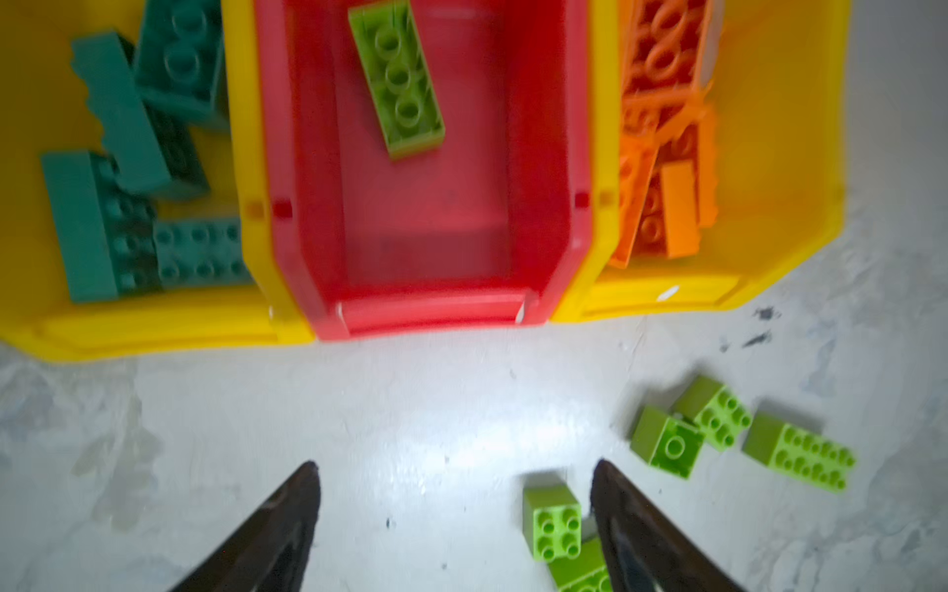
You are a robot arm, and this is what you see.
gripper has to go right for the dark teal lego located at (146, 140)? nope
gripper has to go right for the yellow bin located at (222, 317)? nope
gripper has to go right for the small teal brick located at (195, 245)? nope
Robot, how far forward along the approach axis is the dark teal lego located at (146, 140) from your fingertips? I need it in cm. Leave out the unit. 10.0
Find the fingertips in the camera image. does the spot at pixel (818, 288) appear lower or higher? higher
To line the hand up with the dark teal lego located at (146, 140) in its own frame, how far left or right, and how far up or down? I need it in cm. left 13.6 / up 7.5
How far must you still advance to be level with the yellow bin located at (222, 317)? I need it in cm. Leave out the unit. 6.7
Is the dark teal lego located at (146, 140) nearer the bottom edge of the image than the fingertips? nope
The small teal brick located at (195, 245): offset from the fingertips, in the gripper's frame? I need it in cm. left 12.5 / up 3.1 / forward 9.4
